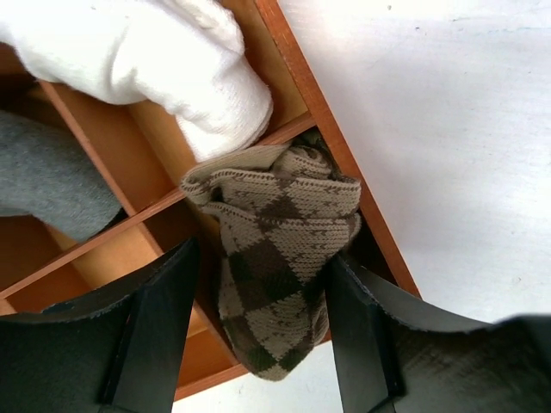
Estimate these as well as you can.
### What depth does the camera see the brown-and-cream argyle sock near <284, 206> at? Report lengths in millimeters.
Roughly 116mm

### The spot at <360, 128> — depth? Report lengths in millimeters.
Roughly 169mm

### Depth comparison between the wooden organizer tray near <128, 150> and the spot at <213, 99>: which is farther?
The wooden organizer tray near <128, 150>

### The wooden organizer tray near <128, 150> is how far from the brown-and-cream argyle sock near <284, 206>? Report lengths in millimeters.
Roughly 85mm

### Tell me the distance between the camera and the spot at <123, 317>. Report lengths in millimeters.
Roughly 77mm

